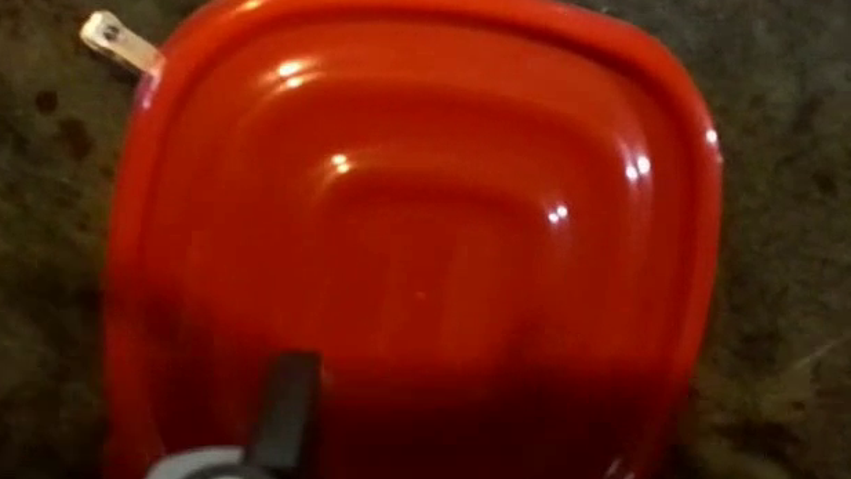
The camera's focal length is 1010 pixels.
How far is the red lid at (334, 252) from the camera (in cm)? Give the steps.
Actual span: about 15.6 cm
Endpoints: (111, 214), (705, 317)
Span in pixels = sqrt((705 - 111)^2 + (317 - 214)^2) = 603 px
Depth = focal length * actual span / span in pixels = 1010 * 15.6 / 603 = 26.1 cm
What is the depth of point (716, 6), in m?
0.262
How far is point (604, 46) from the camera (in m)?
0.247
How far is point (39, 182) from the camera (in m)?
0.264
